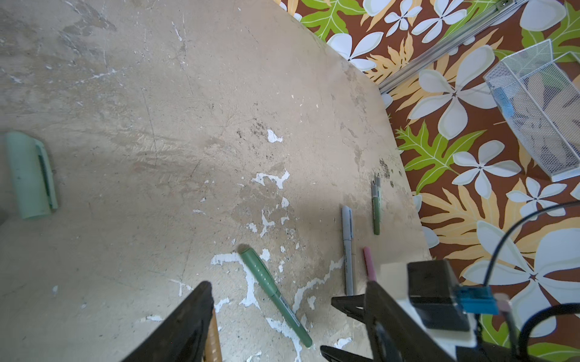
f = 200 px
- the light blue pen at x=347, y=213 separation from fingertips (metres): 0.290
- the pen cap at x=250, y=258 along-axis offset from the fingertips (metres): 0.101
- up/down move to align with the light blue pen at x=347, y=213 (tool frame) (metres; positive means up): -0.127
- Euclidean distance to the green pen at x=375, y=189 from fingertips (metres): 0.432
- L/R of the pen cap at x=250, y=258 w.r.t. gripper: left
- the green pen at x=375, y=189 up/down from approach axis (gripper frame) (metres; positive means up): -0.145
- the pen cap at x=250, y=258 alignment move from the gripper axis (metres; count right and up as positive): (-0.039, -0.084)
